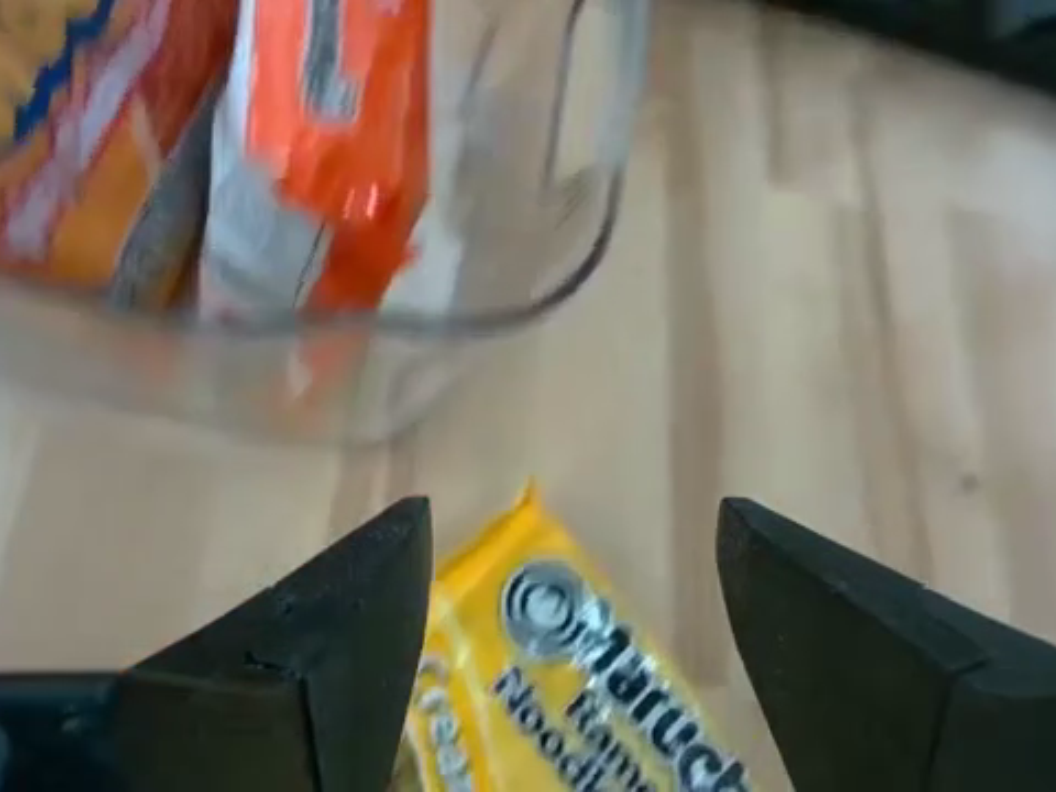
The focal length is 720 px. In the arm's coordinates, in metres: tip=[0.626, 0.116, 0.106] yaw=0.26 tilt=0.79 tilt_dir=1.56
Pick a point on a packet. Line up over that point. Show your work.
Packet: pixel (559, 658)
Going straight down, the gripper lands at: (483, 590)
Offset right in the picture ≈ 0.019 m
Offset up in the picture ≈ -0.015 m
Picture right, in the arm's axes = (cos(yaw), sin(yaw)) = (cos(0.26), sin(0.26)) = (0.966, 0.257)
Picture up, in the arm's axes = (-sin(yaw), cos(yaw)) = (-0.257, 0.966)
Move = offset right * picture right + offset up * picture up = 0.019 * (0.966, 0.257) + (-0.015) * (-0.257, 0.966) = (0.022, -0.010) m
Goal = tip + move = (0.626, 0.116) + (0.022, -0.010) = (0.648, 0.106) m
Length of the move = sqrt(0.022^2 + (-0.010)^2) = 0.024 m
Lined up before moving (within 0.02 m)? 0.024 >= 0.02, so no
